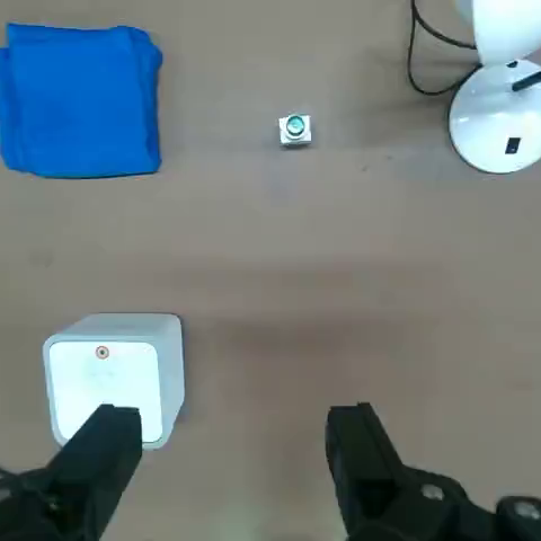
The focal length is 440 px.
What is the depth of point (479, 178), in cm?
57.5
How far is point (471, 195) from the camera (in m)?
0.580
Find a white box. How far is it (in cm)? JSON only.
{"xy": [120, 360], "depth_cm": 51.5}
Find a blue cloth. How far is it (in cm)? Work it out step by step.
Position in the image: (74, 90)
Edges: (75, 177), (76, 30)
Span in the image = sqrt((76 - 75)^2 + (177 - 30)^2) = 147 px
Actual span: about 18.1 cm
Distance from the camera = focal length * actual span / span in the image = 440 * 18.1 / 147 = 54.2 cm
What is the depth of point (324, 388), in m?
0.641
